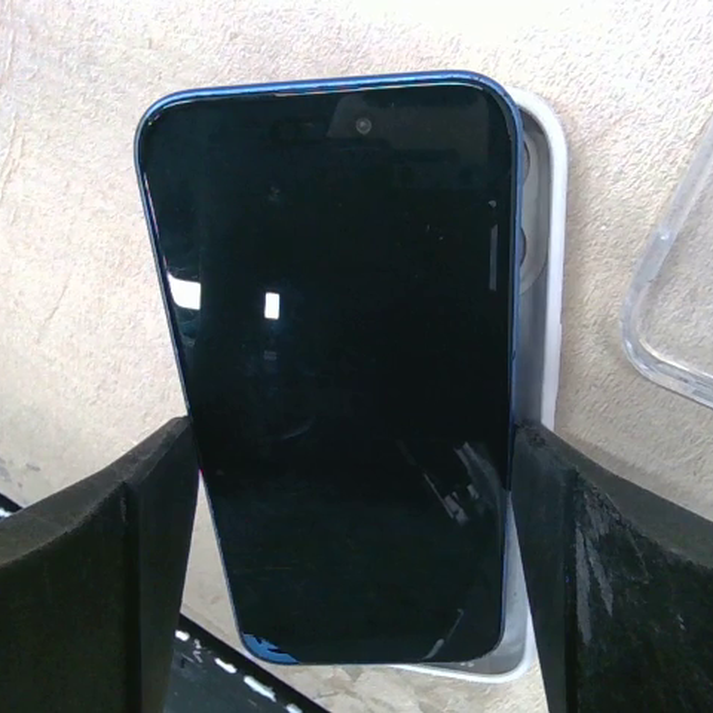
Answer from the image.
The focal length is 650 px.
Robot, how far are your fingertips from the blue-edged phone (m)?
0.024

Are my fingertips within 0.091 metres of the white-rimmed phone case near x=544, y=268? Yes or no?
Yes.

